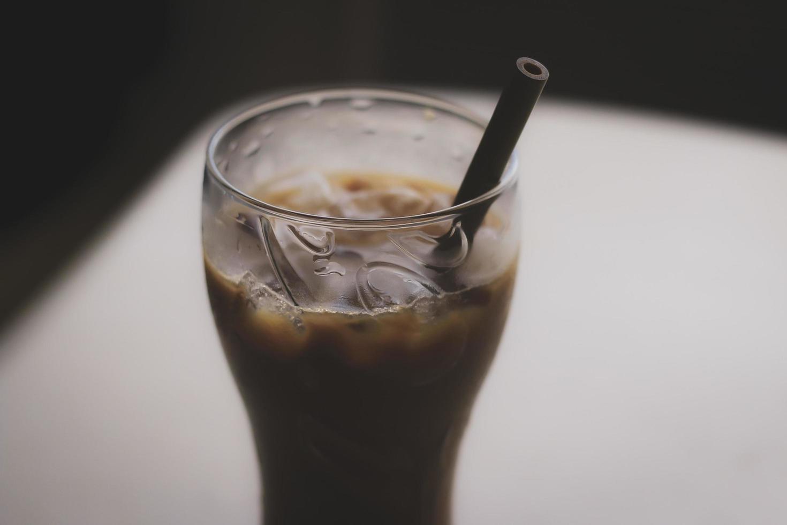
Query: Depth comparison between the point at (596, 413) and the black straw: which is farther?
Result: point at (596, 413)
Query: What's nearer the camera in this picture, the point at (275, 229) or the point at (123, 381)?
Result: point at (275, 229)
Query: At what distance from the camera does the point at (423, 447) appear, in centimetres?
Result: 31.5
Query: What is the true 3D distance from the point at (423, 447) to the black straw at (500, 139), in centimetres?
Result: 8.3
Query: How far apart are the point at (275, 229) and the point at (123, 381) in real space, point to point, in centimetres?
Result: 13.7
